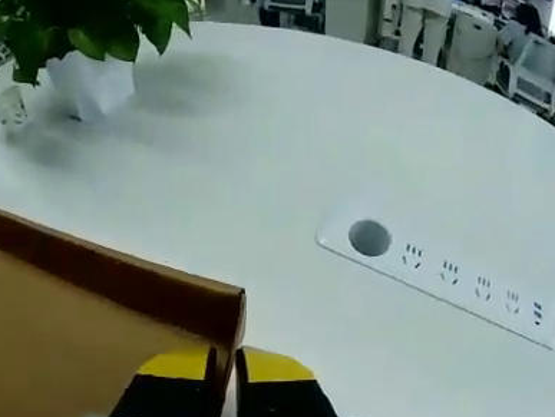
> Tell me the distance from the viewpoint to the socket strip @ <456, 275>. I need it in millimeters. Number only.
247
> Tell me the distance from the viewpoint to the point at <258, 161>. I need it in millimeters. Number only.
341
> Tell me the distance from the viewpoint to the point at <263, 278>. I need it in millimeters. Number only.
243
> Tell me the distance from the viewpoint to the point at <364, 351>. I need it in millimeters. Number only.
204
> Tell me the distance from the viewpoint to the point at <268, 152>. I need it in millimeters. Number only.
352
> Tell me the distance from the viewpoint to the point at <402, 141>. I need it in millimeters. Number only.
383
